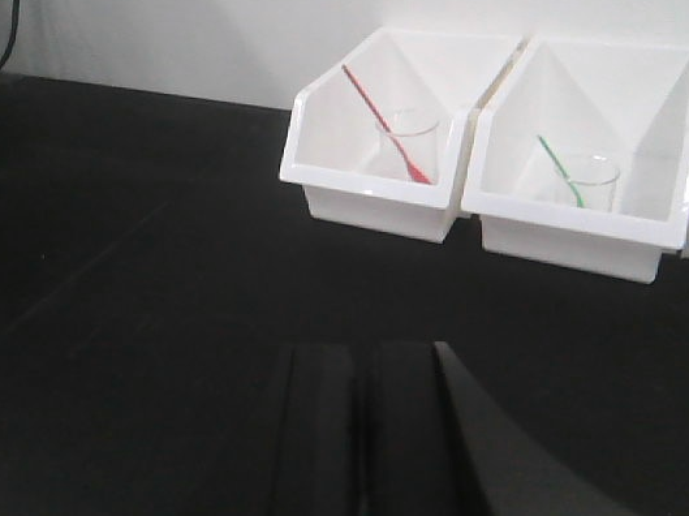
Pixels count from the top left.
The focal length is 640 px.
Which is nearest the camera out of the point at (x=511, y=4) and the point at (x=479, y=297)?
the point at (x=479, y=297)

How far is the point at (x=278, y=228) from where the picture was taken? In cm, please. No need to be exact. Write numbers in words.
fifty-eight centimetres

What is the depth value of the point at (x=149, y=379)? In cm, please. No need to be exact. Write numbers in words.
forty-four centimetres

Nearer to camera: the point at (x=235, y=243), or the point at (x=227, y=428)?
the point at (x=227, y=428)

